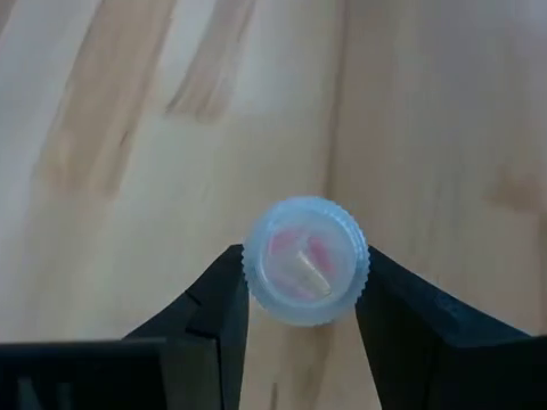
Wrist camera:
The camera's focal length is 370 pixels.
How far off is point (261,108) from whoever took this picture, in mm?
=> 194 millimetres
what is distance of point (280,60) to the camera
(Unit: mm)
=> 203 millimetres
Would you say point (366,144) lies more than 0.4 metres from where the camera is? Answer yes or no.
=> no
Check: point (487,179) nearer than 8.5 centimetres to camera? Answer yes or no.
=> no
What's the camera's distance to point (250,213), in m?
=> 0.177 metres
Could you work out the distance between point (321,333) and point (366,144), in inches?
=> 3.8 inches
